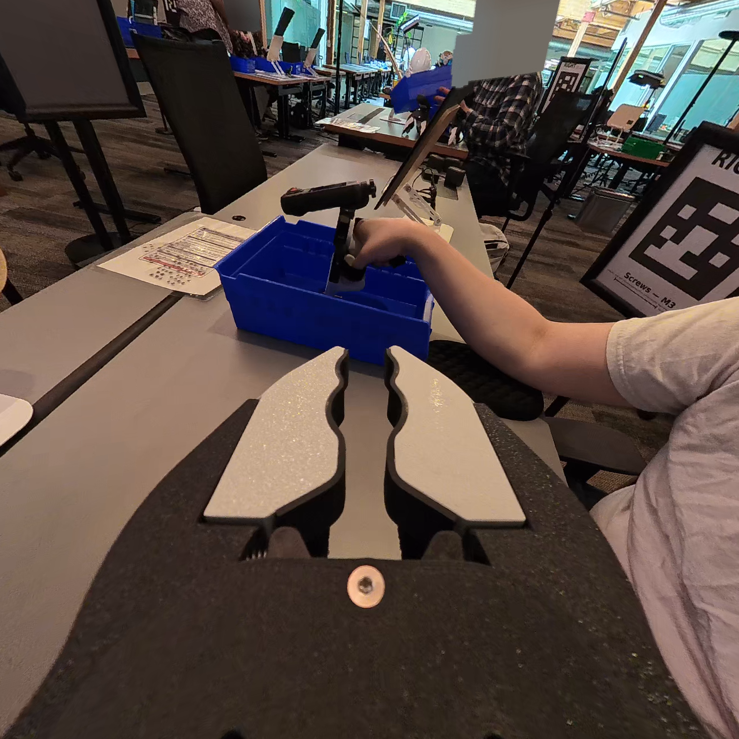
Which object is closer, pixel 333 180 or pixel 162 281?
pixel 162 281

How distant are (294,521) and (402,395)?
0.048m

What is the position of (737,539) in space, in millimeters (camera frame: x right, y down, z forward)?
(312, 144, 263)

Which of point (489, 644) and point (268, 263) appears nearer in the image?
point (489, 644)

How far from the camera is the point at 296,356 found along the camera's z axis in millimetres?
445

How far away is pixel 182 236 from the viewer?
0.635m

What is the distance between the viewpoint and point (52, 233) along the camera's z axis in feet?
6.180

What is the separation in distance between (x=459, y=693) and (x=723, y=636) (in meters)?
0.407

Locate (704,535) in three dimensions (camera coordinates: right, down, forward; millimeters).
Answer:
(305, 151, 282)

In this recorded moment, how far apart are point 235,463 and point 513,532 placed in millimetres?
63

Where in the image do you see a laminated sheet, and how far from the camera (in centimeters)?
[180,256], 58.1 centimeters

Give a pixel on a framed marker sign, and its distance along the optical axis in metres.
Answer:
(679, 236), 0.568 metres

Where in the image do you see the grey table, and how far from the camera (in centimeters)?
[140, 400], 35.5 centimeters

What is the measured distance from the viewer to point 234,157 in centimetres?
113.8

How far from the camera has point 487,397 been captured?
1.385 feet

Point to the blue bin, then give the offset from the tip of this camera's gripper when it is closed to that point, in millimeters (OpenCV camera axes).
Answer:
(320, 324), offset (-66, -53, 275)

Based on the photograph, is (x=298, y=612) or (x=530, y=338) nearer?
(x=298, y=612)

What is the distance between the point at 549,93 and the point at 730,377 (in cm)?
265.4

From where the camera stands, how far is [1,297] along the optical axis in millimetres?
1443

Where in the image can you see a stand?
(420, 160)

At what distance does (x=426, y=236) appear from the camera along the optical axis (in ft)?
1.388

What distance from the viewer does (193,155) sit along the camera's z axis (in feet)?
3.154
